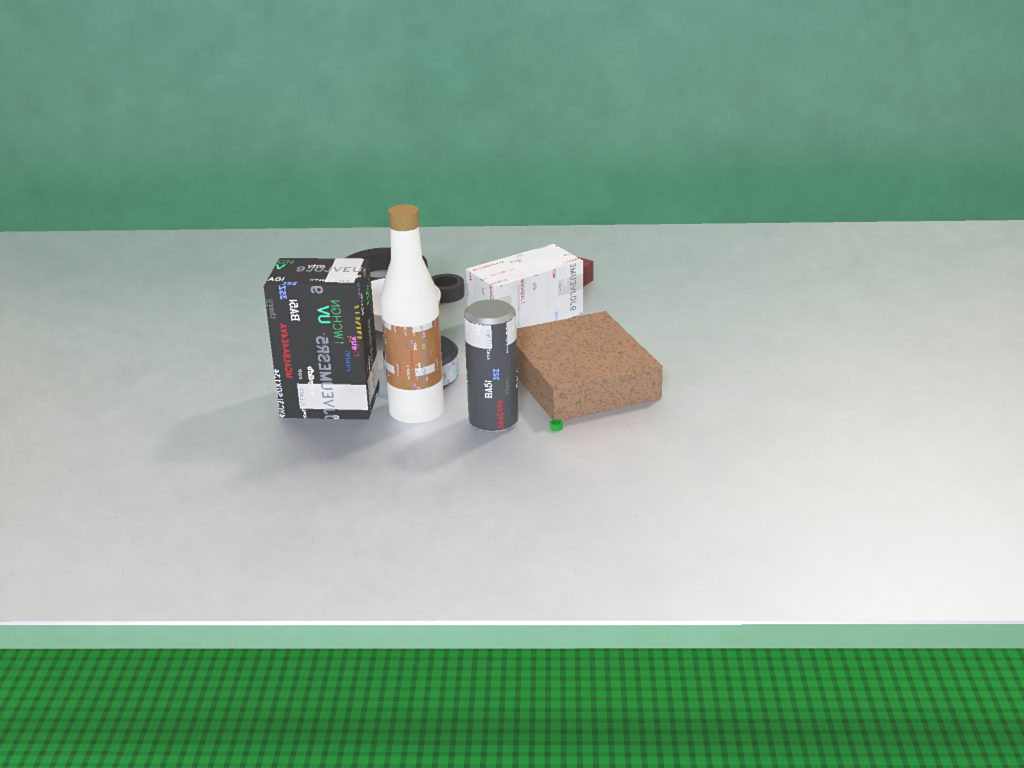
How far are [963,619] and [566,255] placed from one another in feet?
2.265

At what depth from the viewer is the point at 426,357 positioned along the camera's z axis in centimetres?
141.4

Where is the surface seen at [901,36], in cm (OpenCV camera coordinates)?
(55.6, -49.6, 193.4)

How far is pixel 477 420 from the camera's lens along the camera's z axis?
1420mm

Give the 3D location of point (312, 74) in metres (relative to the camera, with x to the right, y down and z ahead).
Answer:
(-0.292, -0.453, 1.984)

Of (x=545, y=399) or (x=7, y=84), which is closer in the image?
(x=545, y=399)

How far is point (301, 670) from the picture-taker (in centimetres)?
234.1

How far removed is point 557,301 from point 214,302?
44.1 centimetres

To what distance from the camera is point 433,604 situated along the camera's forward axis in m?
1.177

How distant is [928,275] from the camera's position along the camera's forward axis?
174.1 cm

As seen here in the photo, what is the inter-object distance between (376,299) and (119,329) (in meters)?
0.316

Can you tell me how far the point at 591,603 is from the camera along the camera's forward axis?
3.848 ft

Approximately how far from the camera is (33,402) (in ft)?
4.941

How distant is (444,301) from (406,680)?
2.845 ft

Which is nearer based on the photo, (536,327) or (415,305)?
(415,305)

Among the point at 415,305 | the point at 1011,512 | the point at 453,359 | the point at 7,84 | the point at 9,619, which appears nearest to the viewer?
the point at 9,619

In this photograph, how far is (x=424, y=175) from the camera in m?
2.056
